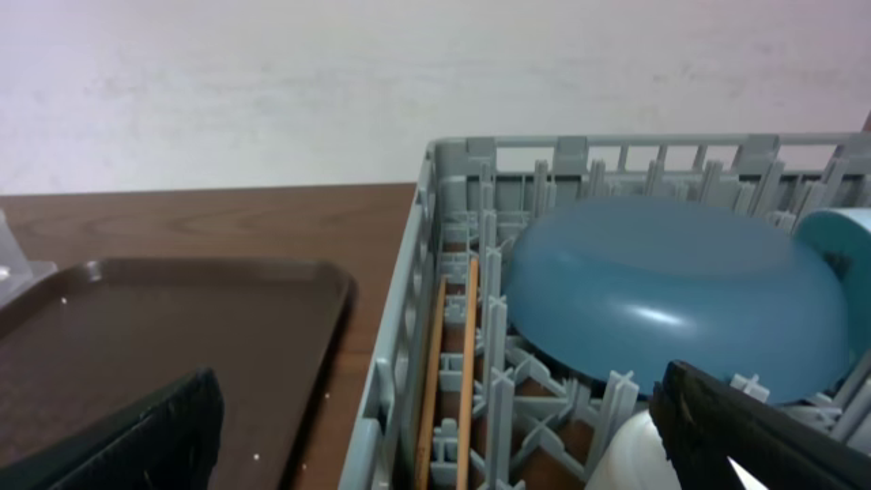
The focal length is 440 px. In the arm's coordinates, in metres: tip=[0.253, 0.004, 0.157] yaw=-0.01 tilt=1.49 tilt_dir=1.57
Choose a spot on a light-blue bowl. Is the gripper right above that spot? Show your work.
Light-blue bowl: at (655, 279)
Spot straight below the gripper: below the image
Error right in the image: about 0.113 m
Error up in the image: about 0.127 m
Image right, in the arm's axes = (cos(yaw), sin(yaw)) = (cos(-0.01), sin(-0.01)) = (1.000, -0.010)
Image up, in the arm's axes = (-sin(yaw), cos(yaw)) = (0.010, 1.000)
Move = error right * image right + error up * image up = 0.113 * (1.000, -0.010) + 0.127 * (0.010, 1.000) = (0.114, 0.126) m
Target = tip + move = (0.253, 0.004) + (0.114, 0.126) = (0.367, 0.130) m
Distance to move = sqrt(0.114^2 + 0.126^2) = 0.170 m
Lined up (within 0.02 m)? 0.170 >= 0.02, so no
